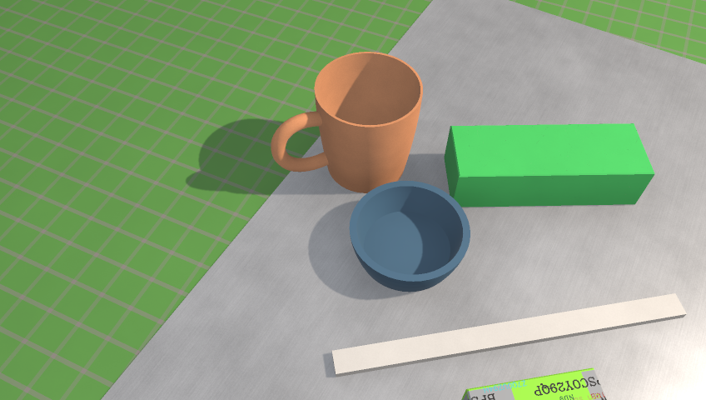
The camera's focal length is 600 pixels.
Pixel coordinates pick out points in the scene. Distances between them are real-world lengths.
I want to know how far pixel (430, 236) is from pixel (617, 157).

14 cm

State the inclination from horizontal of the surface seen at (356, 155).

86°

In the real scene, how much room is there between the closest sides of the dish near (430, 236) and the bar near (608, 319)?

3 cm

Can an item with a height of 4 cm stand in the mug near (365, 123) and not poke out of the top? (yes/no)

Yes

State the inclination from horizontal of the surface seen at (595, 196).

90°

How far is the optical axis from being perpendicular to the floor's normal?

53°

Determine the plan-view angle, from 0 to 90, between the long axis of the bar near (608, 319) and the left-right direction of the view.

10°

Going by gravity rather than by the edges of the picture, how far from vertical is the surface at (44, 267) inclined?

90°

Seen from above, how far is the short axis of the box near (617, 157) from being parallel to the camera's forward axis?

1°

